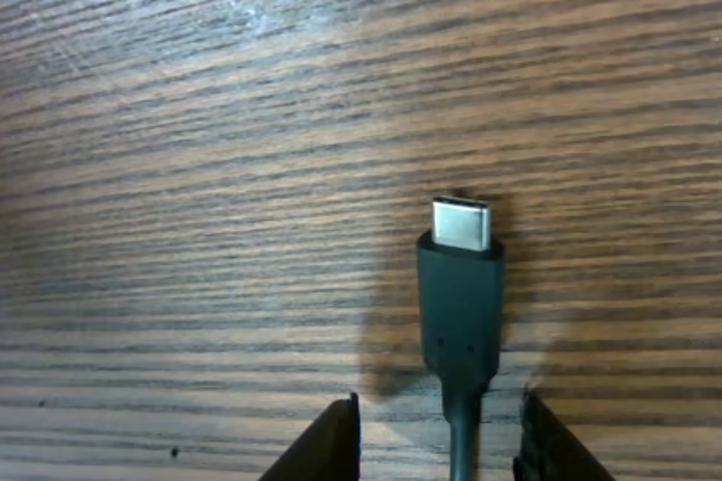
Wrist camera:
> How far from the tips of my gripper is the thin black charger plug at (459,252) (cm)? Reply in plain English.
The distance separating the thin black charger plug at (459,252) from the fingertips is 3.6 cm.
